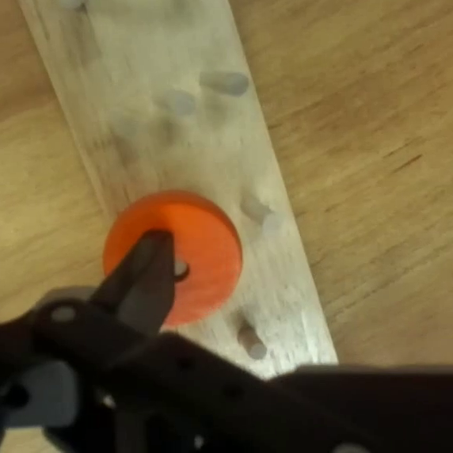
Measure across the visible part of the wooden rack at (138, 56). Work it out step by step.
Actual size ≈ 5.6 cm
Opposite edges: (78, 148), (255, 87)
Size in pixels = √((255 - 78)² + (148 - 87)²) = 187 px
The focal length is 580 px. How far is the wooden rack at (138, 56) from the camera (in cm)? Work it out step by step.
Depth = focal length × actual size / size in pixels = 580 × 5.6 / 187 = 17.4 cm
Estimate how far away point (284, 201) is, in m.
0.186
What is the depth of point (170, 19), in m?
0.163
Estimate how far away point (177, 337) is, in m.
0.095
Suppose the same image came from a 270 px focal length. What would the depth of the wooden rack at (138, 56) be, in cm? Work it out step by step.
Depth = focal length × actual size / size in pixels = 270 × 5.6 / 187 = 8.1 cm
